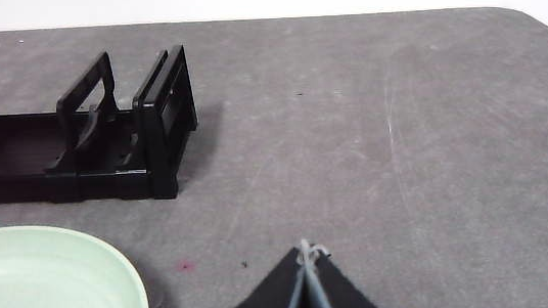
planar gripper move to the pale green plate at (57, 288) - 14.9cm left, 9.3cm down
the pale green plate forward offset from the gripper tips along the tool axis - 11.5cm
